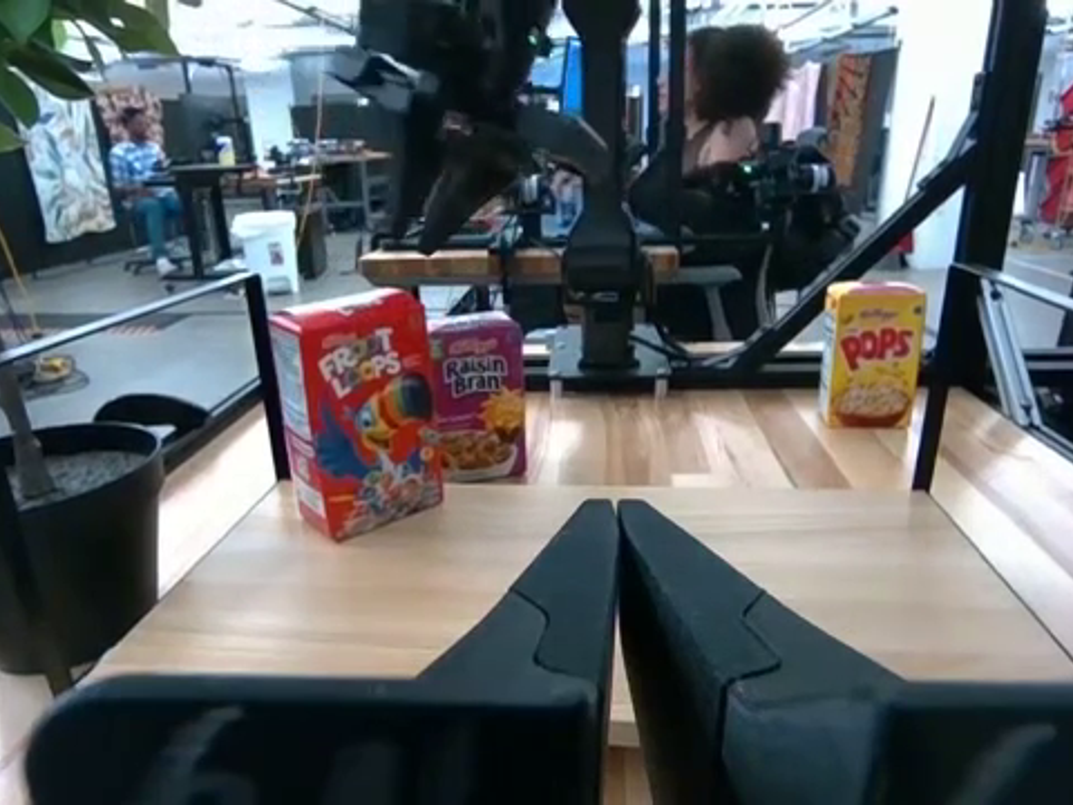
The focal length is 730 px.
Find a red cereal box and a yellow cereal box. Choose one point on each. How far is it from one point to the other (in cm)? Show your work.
Red cereal box: at (349, 343), depth ≈ 36.9 cm
Yellow cereal box: at (875, 309), depth ≈ 60.4 cm
Difference across the image ≈ 37.6 cm
Depth difference = 60.4 − 36.9 = 23.5 cm
Distance = √(difference across the image² + depth difference²) = √(37.6² + 23.5²) = 44.3 cm
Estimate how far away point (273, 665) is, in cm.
30.2
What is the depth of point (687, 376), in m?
0.750
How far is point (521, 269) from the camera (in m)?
1.723
